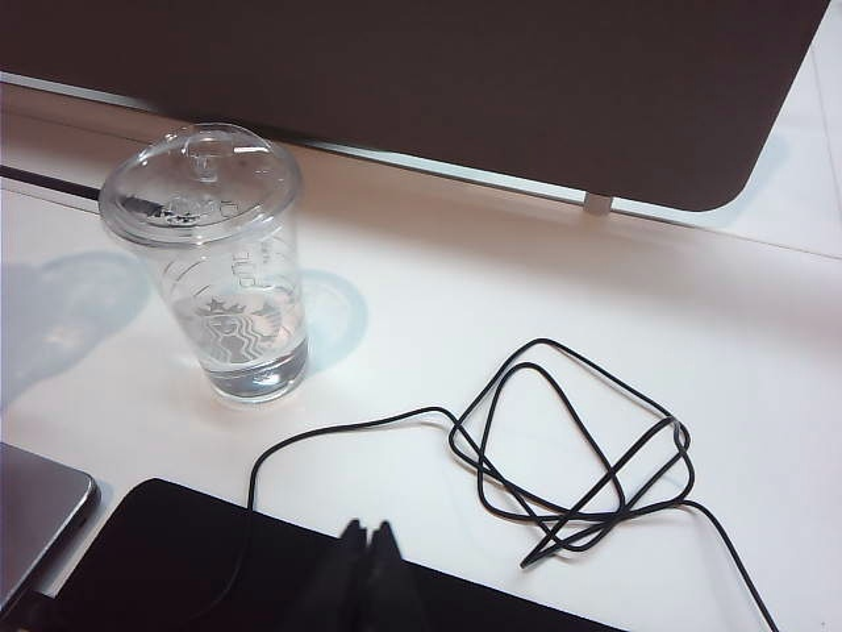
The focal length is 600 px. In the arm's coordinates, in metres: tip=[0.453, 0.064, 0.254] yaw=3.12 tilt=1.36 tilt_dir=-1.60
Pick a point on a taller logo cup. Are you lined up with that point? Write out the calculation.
Taller logo cup: pixel (224, 263)
Spot straight below the gripper: below the picture
Error right in the picture ≈ -0.091 m
Error up in the picture ≈ 0.179 m
Picture right, in the arm's axes = (cos(yaw), sin(yaw)) = (cos(3.12), sin(3.12)) = (-1.000, 0.022)
Picture up, in the arm's axes = (-sin(yaw), cos(yaw)) = (-0.022, -1.000)
Move = error right × picture right + error up × picture up = -0.091 × (-1.000, 0.022) + 0.179 × (-0.022, -1.000) = (0.087, -0.181) m
New position = tip + move = (0.453, 0.064) + (0.087, -0.181) = (0.540, -0.117) m
Length of the move = √(0.087² + (-0.181)²) = 0.201 m
Lined up (within 0.02 m)? 0.201 ≥ 0.02, so no
